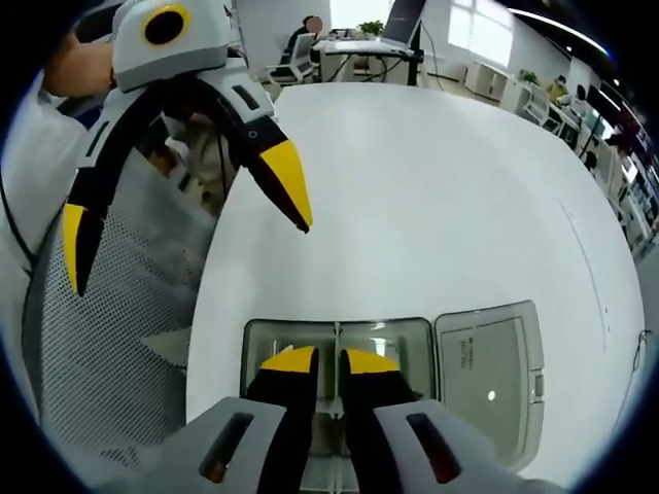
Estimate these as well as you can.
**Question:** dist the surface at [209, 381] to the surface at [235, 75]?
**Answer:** It's about 23.6 cm.

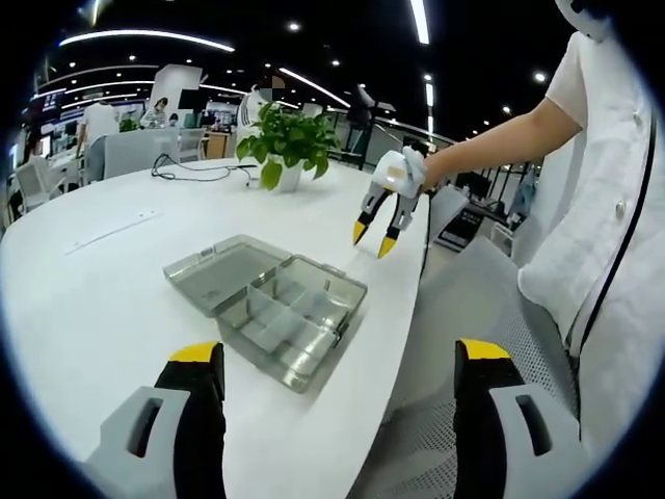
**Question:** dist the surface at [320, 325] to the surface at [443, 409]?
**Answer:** It's about 18.1 cm.

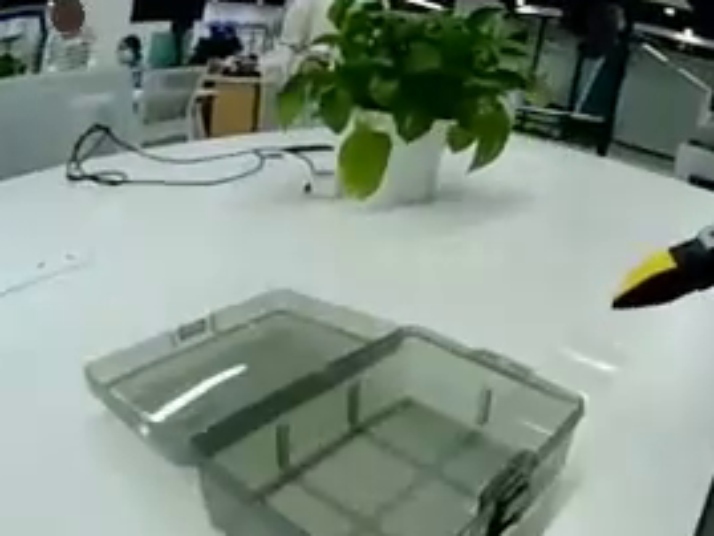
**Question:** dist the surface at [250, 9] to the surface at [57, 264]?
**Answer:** It's about 514.8 cm.

